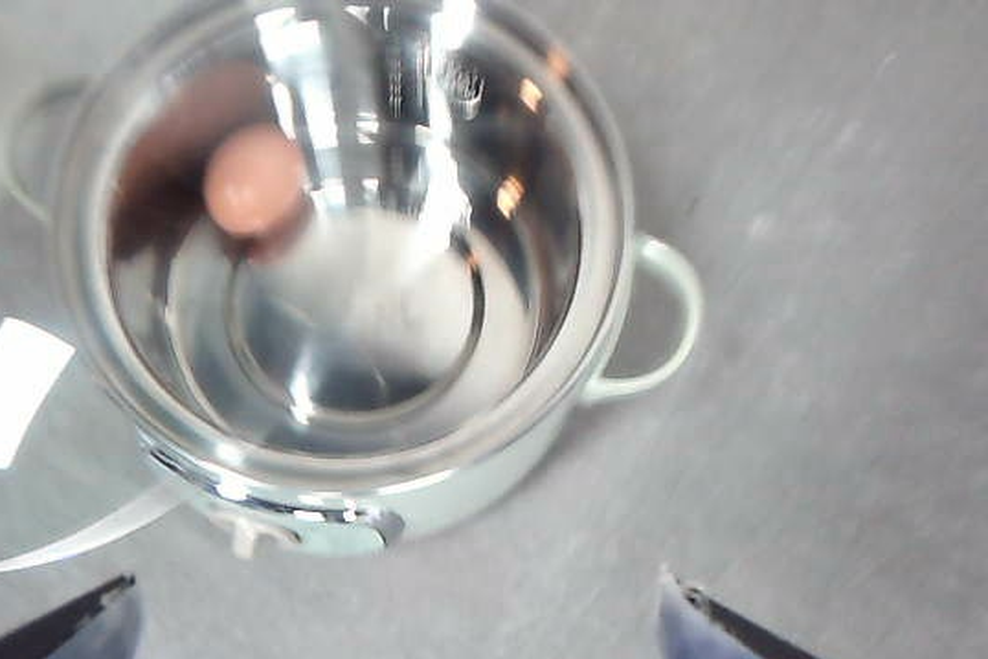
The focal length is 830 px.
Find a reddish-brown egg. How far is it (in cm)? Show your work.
Pixel: (256, 178)
Opposite edges: (218, 227), (297, 147)
Size in the image = √((297 − 218)² + (227 − 147)²) = 112 px
True size ≈ 5.5 cm
Distance from the camera = focal length × true size / size in the image = 830 × 5.5 / 112 = 40.8 cm
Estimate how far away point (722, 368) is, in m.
0.472
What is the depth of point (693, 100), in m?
0.513
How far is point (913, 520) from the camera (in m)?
0.451
